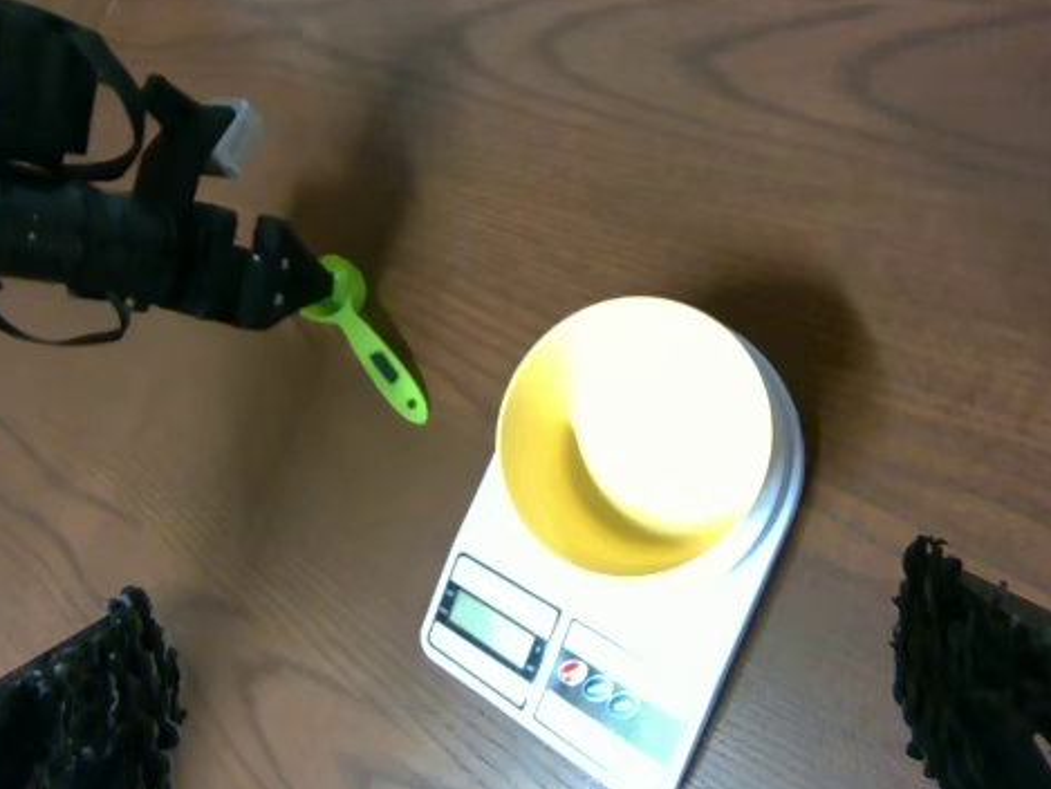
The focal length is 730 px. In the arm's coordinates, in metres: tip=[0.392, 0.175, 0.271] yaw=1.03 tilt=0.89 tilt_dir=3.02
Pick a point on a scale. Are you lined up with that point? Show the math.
Scale: pixel (594, 653)
Spot straight below the gripper: (794, 656)
Gap right in the picture ≈ -0.088 m
Gap up in the picture ≈ 0.002 m
Picture right, in the arm's axes = (cos(yaw), sin(yaw)) = (cos(1.03), sin(1.03)) = (0.515, 0.857)
Picture up, in the arm's axes = (-sin(yaw), cos(yaw)) = (-0.857, 0.515)
Move = gap right * picture right + gap up * picture up = -0.088 * (0.515, 0.857) + 0.002 * (-0.857, 0.515) = (-0.047, -0.074) m
Target = tip + move = (0.392, 0.175) + (-0.047, -0.074) = (0.345, 0.101) m
Length of the move = sqrt((-0.047)^2 + (-0.074)^2) = 0.088 m
Lined up (within 0.02 m)? 0.088 >= 0.02, so no
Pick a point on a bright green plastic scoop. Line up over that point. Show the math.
Bright green plastic scoop: pixel (335, 310)
Spot straight below the gripper: (794, 656)
Gap right in the picture ≈ -0.258 m
Gap up in the picture ≈ 0.215 m
Picture right, in the arm's axes = (cos(yaw), sin(yaw)) = (cos(1.03), sin(1.03)) = (0.515, 0.857)
Picture up, in the arm's axes = (-sin(yaw), cos(yaw)) = (-0.857, 0.515)
Move = gap right * picture right + gap up * picture up = -0.258 * (0.515, 0.857) + 0.215 * (-0.857, 0.515) = (-0.317, -0.110) m
Target = tip + move = (0.392, 0.175) + (-0.317, -0.110) = (0.075, 0.065) m
Length of the move = sqrt((-0.317)^2 + (-0.110)^2) = 0.336 m
Already lined up (within 0.02 m)? 0.336 >= 0.02, so no
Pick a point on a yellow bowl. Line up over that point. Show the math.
Yellow bowl: pixel (635, 420)
Spot straight below the gripper: (794, 656)
Gap right in the picture ≈ -0.053 m
Gap up in the picture ≈ 0.105 m
Picture right, in the arm's axes = (cos(yaw), sin(yaw)) = (cos(1.03), sin(1.03)) = (0.515, 0.857)
Picture up, in the arm's axes = (-sin(yaw), cos(yaw)) = (-0.857, 0.515)
Move = gap right * picture right + gap up * picture up = -0.053 * (0.515, 0.857) + 0.105 * (-0.857, 0.515) = (-0.117, 0.009) m
Target = tip + move = (0.392, 0.175) + (-0.117, 0.009) = (0.275, 0.184) m
Length of the move = sqrt((-0.117)^2 + 0.009^2) = 0.117 m
Already lined up (within 0.02 m)? 0.117 >= 0.02, so no
